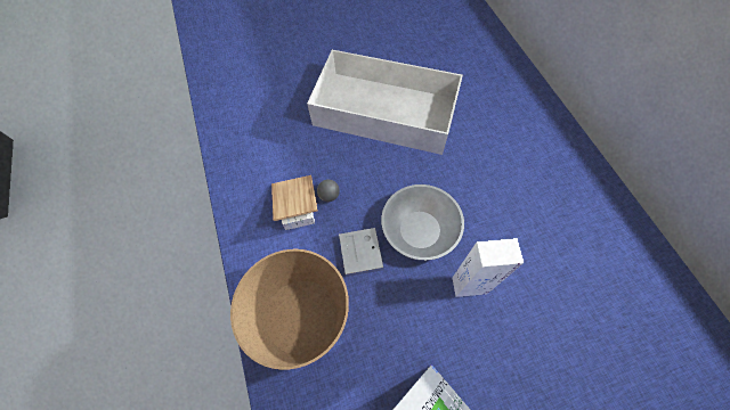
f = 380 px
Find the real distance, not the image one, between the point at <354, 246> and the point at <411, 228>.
4.1 in
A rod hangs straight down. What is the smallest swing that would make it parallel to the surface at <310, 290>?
90°
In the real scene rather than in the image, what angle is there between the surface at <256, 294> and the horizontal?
75°
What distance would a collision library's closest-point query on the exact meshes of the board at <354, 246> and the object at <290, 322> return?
1.1 in
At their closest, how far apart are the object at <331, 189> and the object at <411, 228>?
3.5 in
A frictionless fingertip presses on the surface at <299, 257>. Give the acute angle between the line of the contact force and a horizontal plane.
10°
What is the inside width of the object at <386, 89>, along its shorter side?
5.4 in
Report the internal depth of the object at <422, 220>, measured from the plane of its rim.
1.5 in
